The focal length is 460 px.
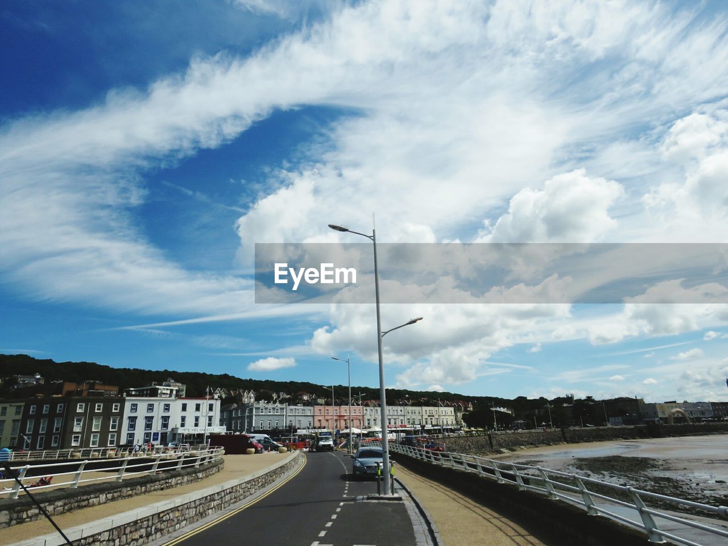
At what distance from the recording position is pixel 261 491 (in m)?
21.1

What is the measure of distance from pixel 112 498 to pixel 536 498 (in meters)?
13.1

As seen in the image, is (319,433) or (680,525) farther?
(319,433)

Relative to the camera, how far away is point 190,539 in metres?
11.6

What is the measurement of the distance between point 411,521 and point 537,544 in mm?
4412

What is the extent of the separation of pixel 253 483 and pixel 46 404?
73.1 m

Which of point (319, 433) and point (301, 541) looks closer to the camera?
point (301, 541)

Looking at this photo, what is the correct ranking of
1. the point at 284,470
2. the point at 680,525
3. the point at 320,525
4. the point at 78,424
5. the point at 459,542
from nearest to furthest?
the point at 459,542
the point at 320,525
the point at 680,525
the point at 284,470
the point at 78,424

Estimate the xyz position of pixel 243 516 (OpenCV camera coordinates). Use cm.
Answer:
(-385, 781, 1476)

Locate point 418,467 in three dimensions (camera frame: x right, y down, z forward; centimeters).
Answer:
(377, 1336, 3167)

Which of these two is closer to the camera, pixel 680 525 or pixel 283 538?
pixel 283 538

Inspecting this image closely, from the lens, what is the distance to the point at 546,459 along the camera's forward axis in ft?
239

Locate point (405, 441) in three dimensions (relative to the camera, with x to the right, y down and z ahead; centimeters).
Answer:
(721, 2911, 7950)

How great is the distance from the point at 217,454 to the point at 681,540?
91.9ft

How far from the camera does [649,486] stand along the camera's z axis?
126 ft

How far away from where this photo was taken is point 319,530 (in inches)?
488

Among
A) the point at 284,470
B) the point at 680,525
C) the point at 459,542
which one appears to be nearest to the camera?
the point at 459,542

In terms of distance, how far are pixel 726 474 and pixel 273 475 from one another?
47.7 metres

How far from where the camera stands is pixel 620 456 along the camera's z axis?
231 feet

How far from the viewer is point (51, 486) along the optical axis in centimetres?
1158

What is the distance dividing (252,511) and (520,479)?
29.3 ft

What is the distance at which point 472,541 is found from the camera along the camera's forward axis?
10484 millimetres

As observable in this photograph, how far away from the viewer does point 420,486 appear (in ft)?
72.2
